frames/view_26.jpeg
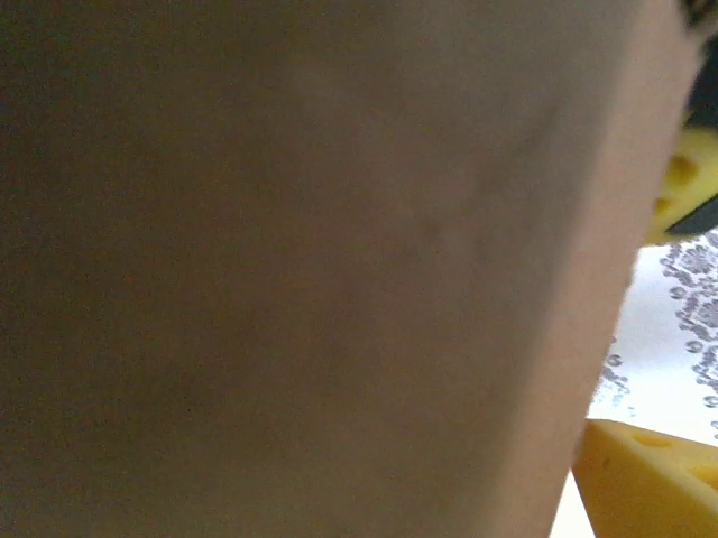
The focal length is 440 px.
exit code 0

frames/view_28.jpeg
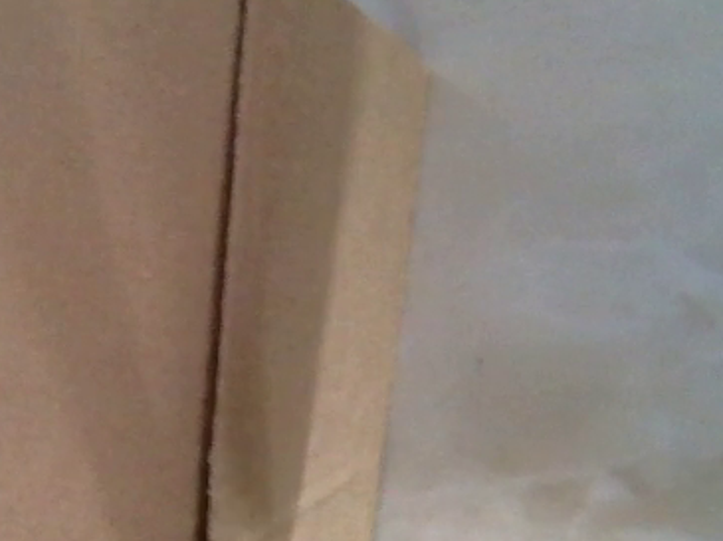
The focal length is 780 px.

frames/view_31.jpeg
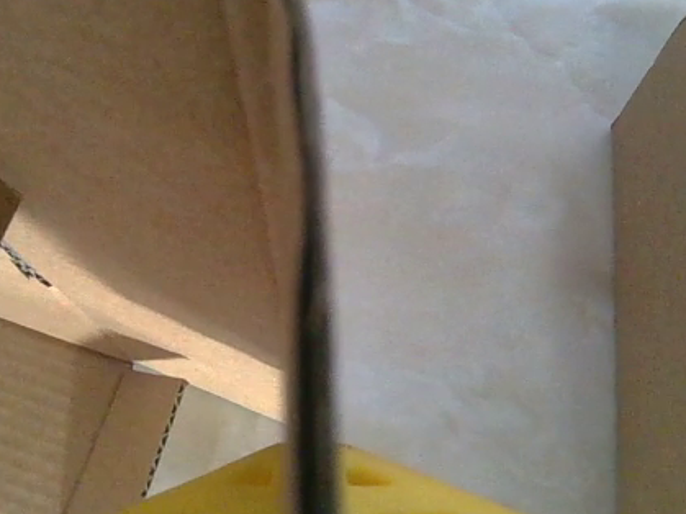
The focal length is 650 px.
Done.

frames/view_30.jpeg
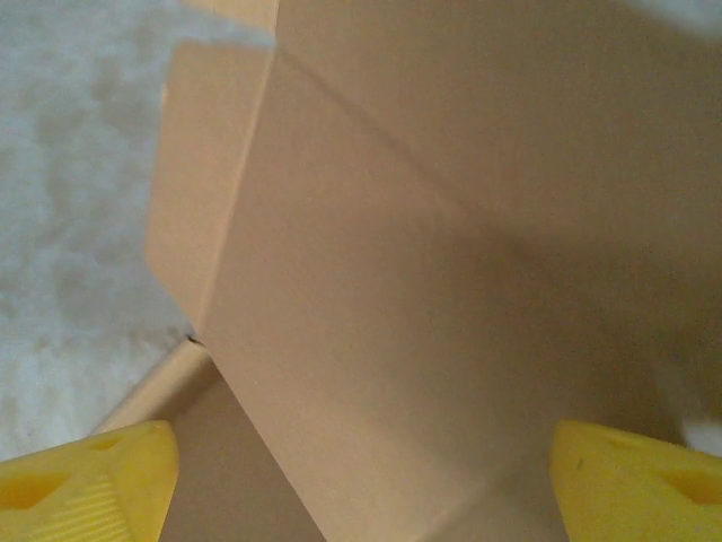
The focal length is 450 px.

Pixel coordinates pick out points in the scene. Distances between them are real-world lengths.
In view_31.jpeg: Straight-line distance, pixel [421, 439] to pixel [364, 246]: 5.3 cm.
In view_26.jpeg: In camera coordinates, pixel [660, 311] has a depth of 48.0 cm.
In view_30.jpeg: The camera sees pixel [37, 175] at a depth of 41.4 cm.
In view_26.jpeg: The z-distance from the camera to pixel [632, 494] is 7.5 cm.
